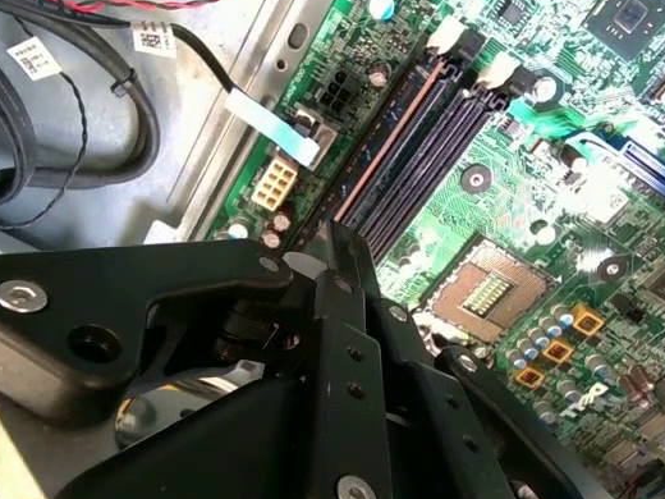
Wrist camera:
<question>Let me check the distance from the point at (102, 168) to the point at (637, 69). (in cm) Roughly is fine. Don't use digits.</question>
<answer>twenty-one centimetres</answer>
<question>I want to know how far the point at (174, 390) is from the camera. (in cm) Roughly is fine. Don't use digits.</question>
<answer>twenty-seven centimetres</answer>
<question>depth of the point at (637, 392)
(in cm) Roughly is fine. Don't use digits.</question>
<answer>twenty-four centimetres</answer>
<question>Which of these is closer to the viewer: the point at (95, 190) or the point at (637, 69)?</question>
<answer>the point at (637, 69)</answer>
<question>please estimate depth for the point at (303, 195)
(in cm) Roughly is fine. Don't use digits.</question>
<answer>twenty centimetres</answer>
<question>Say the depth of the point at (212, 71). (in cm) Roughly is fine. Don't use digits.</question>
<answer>eighteen centimetres</answer>
